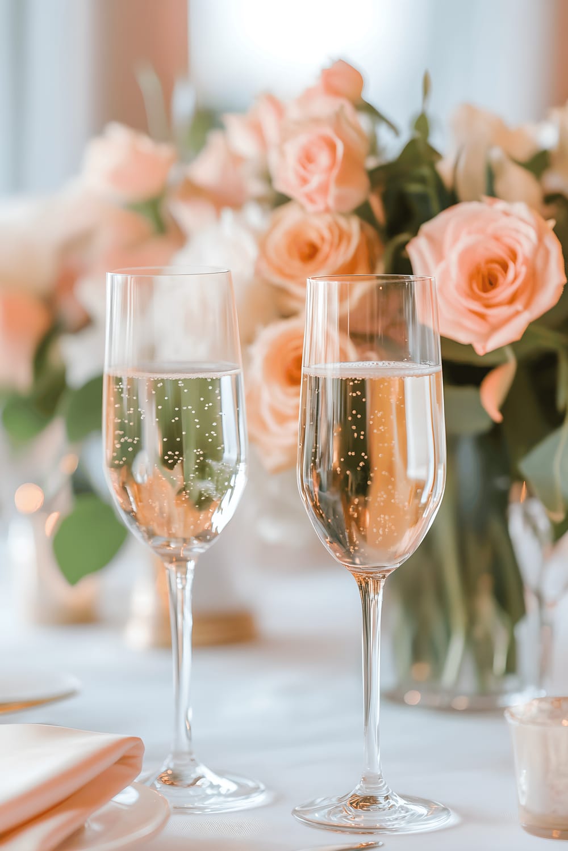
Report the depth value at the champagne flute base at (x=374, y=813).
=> Approx. 70.6 centimetres.
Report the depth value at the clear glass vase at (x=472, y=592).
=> Approx. 86.8 centimetres.
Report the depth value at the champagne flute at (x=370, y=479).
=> Approx. 69.4 centimetres.
